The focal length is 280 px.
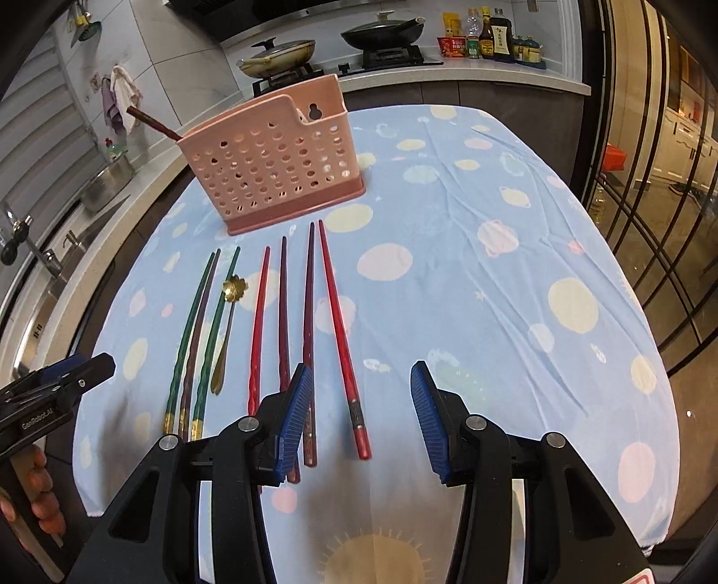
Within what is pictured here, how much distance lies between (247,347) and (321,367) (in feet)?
0.24

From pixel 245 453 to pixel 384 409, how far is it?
4.73 inches

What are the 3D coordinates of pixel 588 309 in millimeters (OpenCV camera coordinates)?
(191, 6, 175)

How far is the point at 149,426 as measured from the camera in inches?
7.42

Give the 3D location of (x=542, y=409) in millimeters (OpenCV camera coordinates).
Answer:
(120, 70, 145)

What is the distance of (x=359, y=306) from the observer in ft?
0.73

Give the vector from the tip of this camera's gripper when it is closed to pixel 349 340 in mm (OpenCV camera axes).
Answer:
(-9, -8, 78)

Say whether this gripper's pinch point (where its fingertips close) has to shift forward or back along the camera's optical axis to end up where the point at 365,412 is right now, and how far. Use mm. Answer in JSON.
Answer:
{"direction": "forward", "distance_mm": 43}

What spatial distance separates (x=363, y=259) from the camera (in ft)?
0.83

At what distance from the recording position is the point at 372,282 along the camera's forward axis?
0.23 metres

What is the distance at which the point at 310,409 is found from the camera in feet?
0.59

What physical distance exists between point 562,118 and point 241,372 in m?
1.18

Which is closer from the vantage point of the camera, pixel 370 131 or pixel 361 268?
pixel 361 268

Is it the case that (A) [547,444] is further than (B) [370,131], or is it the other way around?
(B) [370,131]

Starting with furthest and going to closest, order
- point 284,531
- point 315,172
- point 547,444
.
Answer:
point 315,172
point 284,531
point 547,444

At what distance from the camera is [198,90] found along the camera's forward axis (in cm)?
73.8

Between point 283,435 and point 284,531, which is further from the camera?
point 284,531

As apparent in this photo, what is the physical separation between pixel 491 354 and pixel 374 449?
10.1 cm

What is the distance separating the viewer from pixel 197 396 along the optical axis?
20.0 cm

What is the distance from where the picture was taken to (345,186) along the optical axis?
0.31 m

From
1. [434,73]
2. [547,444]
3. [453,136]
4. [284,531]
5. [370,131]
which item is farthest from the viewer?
[434,73]

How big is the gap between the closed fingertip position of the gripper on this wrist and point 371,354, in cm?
6.8

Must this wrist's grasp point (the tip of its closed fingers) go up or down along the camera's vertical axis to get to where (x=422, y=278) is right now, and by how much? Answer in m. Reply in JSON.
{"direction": "up", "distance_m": 0.056}

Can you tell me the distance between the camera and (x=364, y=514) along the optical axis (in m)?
0.13

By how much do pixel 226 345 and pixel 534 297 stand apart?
0.873 feet

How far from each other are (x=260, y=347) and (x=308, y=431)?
84 mm

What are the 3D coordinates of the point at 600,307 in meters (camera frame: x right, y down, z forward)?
(0.205, 0.005, 0.173)
